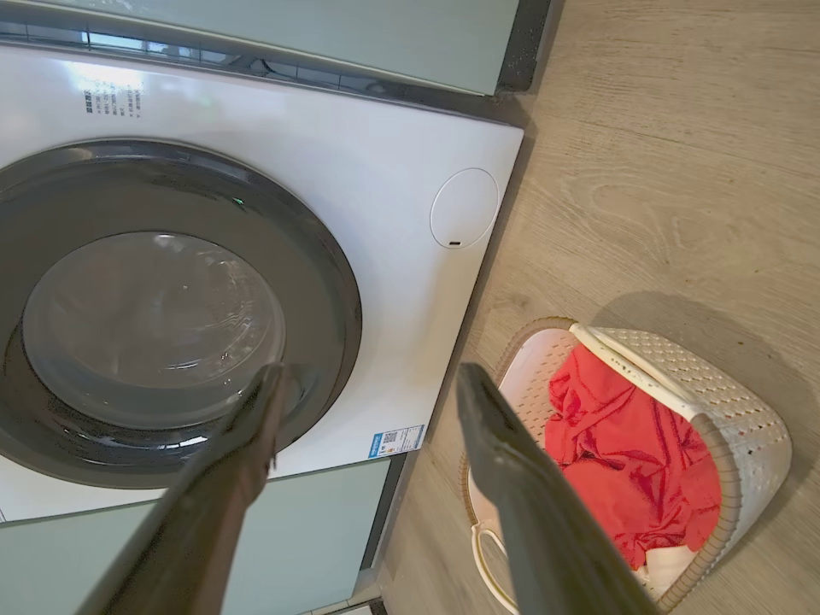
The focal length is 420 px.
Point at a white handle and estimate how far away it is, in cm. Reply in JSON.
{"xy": [647, 377], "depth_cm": 29.9}
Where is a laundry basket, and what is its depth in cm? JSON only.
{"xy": [739, 425], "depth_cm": 28.2}
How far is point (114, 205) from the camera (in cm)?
40.5
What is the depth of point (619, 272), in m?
0.48
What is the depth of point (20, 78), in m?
0.36
